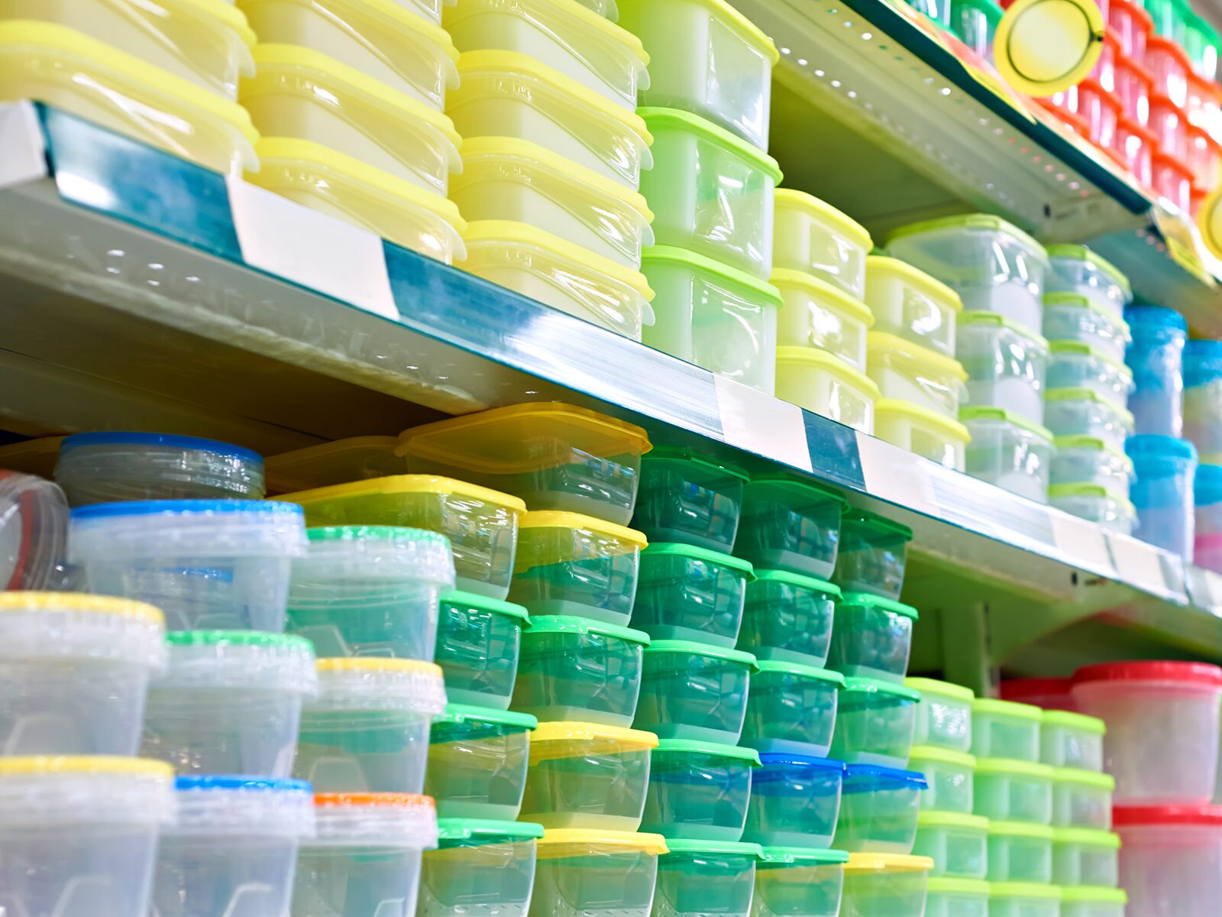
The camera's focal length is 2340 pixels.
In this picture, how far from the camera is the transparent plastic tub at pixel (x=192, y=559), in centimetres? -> 141
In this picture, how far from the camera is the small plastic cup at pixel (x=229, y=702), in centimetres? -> 138
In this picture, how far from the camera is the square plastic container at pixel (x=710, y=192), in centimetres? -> 185
